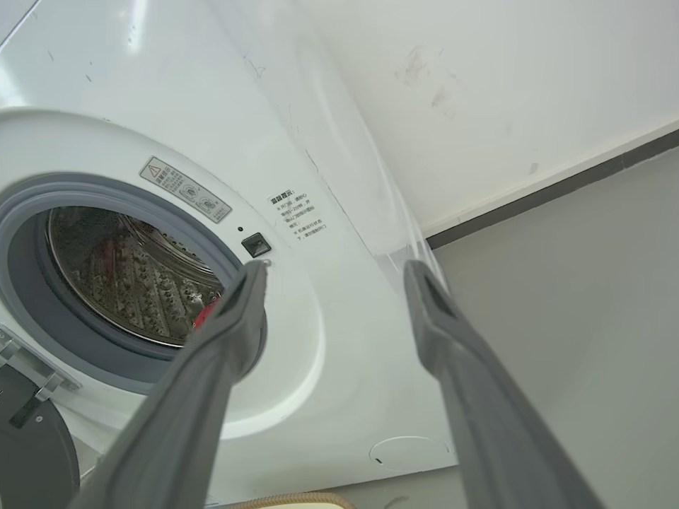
depth reading for pixel column 87, row 187: 32.0 cm.
depth reading for pixel column 295, row 466: 56.5 cm.
depth reading for pixel column 602, row 42: 71.0 cm.
depth reading for pixel column 498, row 418: 6.5 cm.
